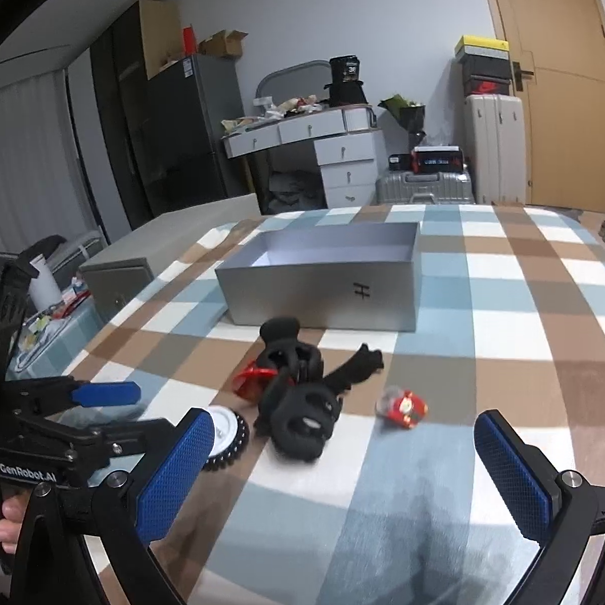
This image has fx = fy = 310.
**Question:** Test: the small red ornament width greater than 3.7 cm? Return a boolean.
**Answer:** false

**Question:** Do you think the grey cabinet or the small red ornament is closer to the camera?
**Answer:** the small red ornament

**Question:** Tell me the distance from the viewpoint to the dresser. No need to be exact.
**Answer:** about 147 cm

